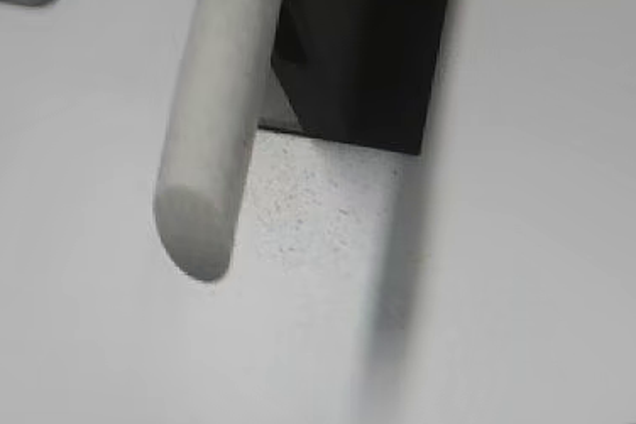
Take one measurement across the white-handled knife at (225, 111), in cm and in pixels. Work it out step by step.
Real size ≈ 2.1 cm
Opposite edges: (173, 101), (259, 119)
Apparent size = sqrt((259 - 173)^2 + (119 - 101)^2) = 88 px
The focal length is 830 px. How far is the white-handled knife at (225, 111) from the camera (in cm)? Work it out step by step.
Depth = focal length * real size / apparent size = 830 * 2.1 / 88 = 19.8 cm
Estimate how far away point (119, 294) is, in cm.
34.3
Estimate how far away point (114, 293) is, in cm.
34.4
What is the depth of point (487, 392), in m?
0.331
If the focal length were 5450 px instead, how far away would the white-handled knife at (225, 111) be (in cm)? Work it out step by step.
Depth = focal length * real size / apparent size = 5450 * 2.1 / 88 = 130.1 cm
